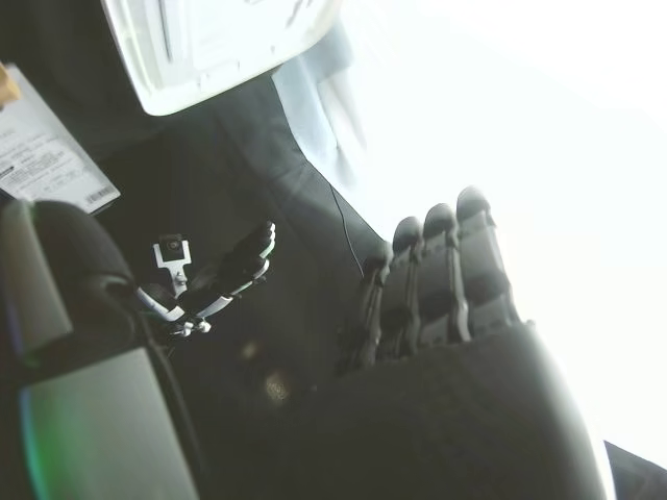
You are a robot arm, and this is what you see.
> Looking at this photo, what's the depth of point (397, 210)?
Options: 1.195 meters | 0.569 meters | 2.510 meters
0.569 meters
